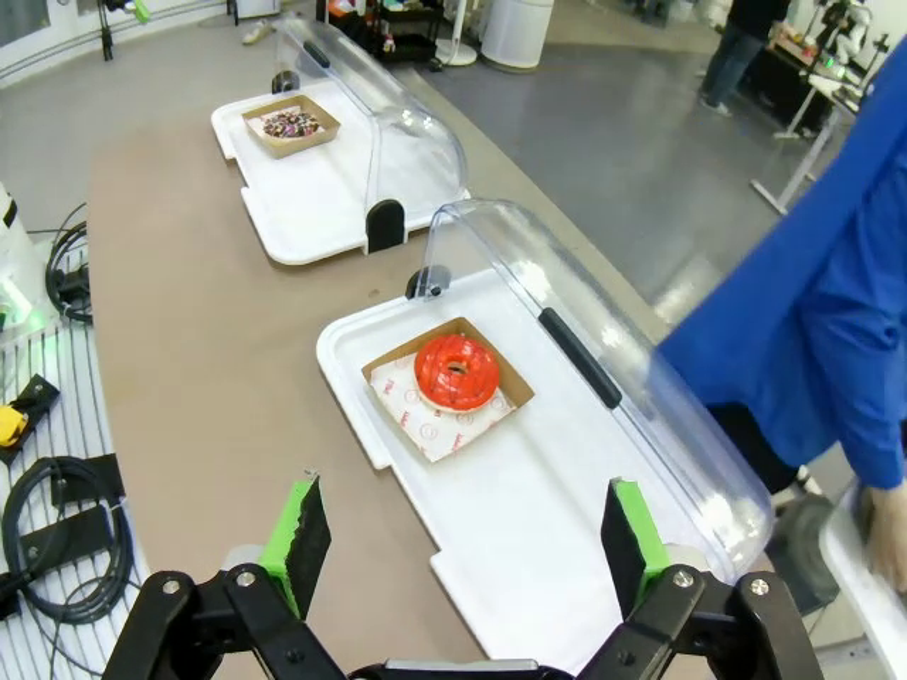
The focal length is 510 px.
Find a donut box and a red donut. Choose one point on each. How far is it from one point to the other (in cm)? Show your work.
Donut box: pixel (440, 432), depth ≈ 53.0 cm
Red donut: pixel (458, 376), depth ≈ 53.9 cm
Offset in the image plane ≈ 6.2 cm
Depth offset = 53.9 − 53.0 = 0.9 cm
Total distance = √(offset in the image plane² + depth offset²) = √(6.2² + 0.9²) = 6.3 cm
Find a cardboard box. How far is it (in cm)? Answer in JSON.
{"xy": [281, 148], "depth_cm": 74.8}
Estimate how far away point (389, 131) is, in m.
0.566
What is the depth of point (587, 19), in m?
4.167
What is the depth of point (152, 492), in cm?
44.8
